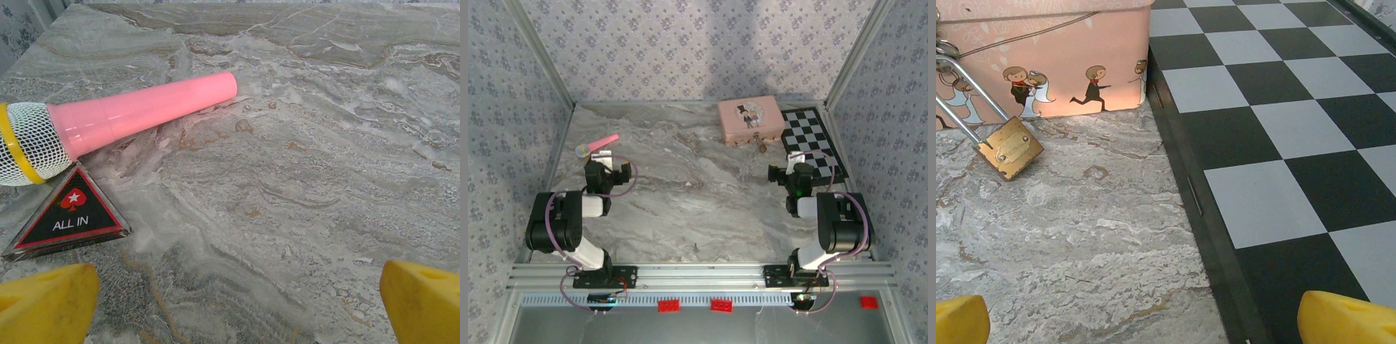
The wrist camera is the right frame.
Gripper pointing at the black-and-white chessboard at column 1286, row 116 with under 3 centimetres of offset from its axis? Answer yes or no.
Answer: No.
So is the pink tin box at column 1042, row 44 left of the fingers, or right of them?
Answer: Left.
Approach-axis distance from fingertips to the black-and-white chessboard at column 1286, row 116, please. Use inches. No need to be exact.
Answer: 4 inches.
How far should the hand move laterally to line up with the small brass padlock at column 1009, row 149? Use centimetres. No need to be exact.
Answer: Left: 7 centimetres.
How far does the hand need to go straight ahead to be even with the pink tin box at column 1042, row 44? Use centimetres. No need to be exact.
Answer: 12 centimetres.
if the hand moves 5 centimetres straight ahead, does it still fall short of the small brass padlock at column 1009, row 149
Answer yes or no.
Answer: Yes.
